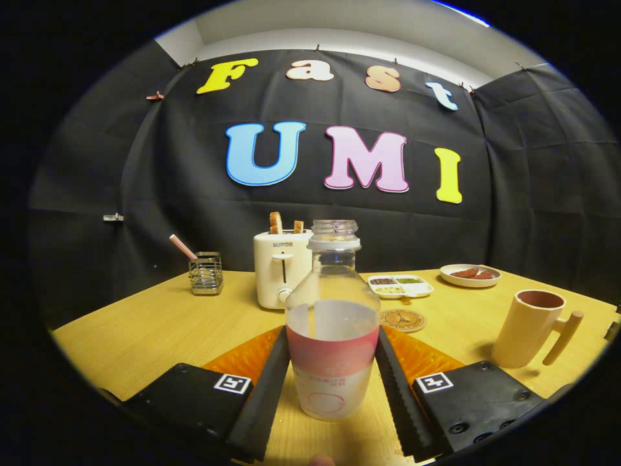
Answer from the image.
Prompt: How far is the spot at pixel (226, 350) to the bottle at (332, 323)? Tell me briefly.
Response: Estimated: 22.9 cm.

Prompt: Which is at a greater distance from the camera, the spot at pixel (355, 400) or the toaster? Tell me briefly.
Response: the toaster

Prompt: What is the Euclidean distance between the spot at pixel (217, 312) and the spot at pixel (330, 205)? Tell me briefly.
Response: Roughly 55.6 cm.

